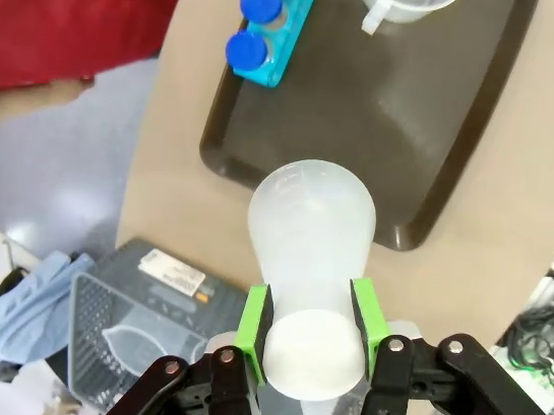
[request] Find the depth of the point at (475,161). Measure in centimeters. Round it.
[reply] Close to 40cm.
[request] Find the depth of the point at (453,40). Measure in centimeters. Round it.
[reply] Close to 35cm.
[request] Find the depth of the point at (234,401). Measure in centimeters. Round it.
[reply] Close to 8cm.
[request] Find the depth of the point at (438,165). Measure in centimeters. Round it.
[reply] Close to 40cm.
